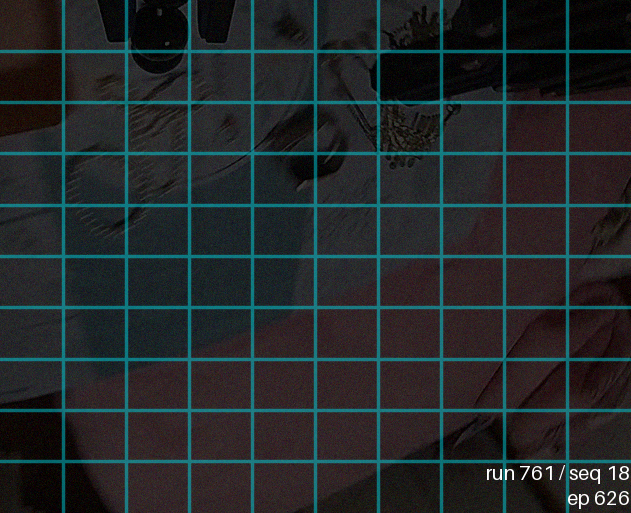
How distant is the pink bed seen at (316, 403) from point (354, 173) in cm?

80.2 cm

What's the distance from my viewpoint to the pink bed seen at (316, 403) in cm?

117.9 cm

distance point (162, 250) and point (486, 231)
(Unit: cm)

80.9 cm

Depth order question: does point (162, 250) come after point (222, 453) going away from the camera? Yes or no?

no

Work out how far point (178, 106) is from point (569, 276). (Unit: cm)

176.0 cm

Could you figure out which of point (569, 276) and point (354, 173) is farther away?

point (569, 276)

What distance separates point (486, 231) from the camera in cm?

106.4 cm

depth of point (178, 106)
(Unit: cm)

34.7 cm

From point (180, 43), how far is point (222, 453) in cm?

114.7 cm

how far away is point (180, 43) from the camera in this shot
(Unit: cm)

12.0 cm

